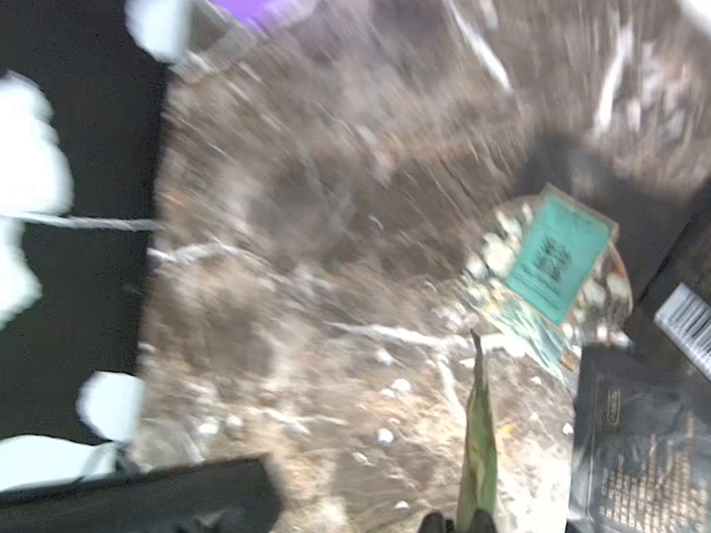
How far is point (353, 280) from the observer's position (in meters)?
0.30

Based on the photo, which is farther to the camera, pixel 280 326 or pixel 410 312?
pixel 280 326

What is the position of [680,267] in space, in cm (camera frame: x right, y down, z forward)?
(12.9, 0.1, 16.4)

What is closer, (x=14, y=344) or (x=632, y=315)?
(x=632, y=315)

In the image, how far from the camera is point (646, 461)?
16.8cm

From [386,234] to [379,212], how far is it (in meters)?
0.01

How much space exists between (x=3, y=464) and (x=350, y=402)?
36.4cm

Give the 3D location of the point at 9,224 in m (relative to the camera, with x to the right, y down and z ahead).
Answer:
(-0.280, -0.033, 0.457)

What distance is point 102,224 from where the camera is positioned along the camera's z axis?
49.9 cm

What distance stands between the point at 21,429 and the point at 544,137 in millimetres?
510

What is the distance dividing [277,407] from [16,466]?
292 mm

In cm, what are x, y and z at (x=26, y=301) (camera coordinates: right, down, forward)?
(-27.8, 2.8, 47.4)

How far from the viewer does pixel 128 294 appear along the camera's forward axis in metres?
0.52

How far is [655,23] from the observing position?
0.18 m

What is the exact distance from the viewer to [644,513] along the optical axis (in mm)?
168

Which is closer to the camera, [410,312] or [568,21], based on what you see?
[568,21]

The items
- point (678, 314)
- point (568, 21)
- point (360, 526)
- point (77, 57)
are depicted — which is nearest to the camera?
point (678, 314)

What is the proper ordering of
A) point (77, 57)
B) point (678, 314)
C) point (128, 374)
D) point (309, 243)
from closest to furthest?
point (678, 314) → point (309, 243) → point (77, 57) → point (128, 374)

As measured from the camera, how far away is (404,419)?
0.27 metres

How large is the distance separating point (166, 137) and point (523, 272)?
397 mm

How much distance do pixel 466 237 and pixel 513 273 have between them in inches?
1.41

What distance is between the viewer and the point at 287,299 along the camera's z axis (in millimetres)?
350

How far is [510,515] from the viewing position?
0.22 meters
